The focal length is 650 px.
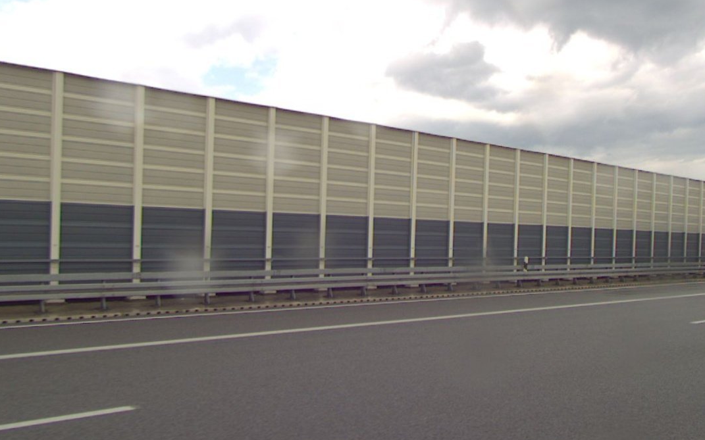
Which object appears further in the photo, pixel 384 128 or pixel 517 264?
pixel 517 264

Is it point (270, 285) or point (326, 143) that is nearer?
point (270, 285)

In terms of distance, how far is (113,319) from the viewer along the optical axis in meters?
13.5

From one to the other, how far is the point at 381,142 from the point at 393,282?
187 inches

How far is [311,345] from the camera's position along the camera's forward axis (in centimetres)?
990

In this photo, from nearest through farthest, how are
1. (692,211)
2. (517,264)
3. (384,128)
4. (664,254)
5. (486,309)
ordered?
(486,309), (384,128), (517,264), (664,254), (692,211)

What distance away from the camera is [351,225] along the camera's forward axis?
70.1 ft

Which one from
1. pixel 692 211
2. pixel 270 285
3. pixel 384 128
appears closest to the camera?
pixel 270 285

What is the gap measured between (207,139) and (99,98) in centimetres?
301

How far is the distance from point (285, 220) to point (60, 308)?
23.0 ft

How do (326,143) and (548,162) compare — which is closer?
(326,143)

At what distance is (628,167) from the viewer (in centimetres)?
3286

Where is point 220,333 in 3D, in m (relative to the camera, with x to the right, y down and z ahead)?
(-2.30, 1.91, 11.30)

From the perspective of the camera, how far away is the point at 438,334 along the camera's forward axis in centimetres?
1139

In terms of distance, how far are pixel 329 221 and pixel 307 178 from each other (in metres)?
1.51

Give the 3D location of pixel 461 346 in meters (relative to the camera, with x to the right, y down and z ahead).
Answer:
(1.66, 1.87, 9.93)

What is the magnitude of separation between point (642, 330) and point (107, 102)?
13.2m

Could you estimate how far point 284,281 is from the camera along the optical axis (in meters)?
18.0

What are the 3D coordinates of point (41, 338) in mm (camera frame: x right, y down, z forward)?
(-5198, 1903, 10788)

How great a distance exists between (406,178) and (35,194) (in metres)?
12.1

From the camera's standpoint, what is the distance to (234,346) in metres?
9.68

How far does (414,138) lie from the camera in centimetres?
2313

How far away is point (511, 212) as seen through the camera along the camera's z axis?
26780 millimetres
